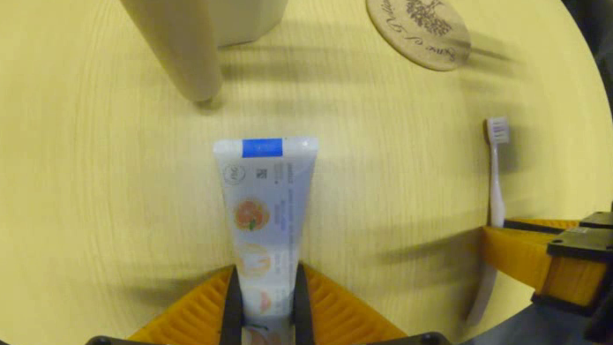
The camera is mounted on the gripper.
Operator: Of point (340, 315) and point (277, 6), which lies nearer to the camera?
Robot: Closer: point (340, 315)
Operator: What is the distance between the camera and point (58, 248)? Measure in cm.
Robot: About 13.4 centimetres.
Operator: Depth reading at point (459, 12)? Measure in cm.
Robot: About 20.8 centimetres from the camera.
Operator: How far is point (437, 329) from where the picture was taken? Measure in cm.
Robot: Its depth is about 19.4 centimetres.
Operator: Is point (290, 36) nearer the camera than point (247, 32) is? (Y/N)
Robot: N.
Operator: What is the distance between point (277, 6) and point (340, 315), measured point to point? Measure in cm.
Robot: 18.2 centimetres or so.
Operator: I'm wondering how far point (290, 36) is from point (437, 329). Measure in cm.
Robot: About 29.8 centimetres, straight-line.
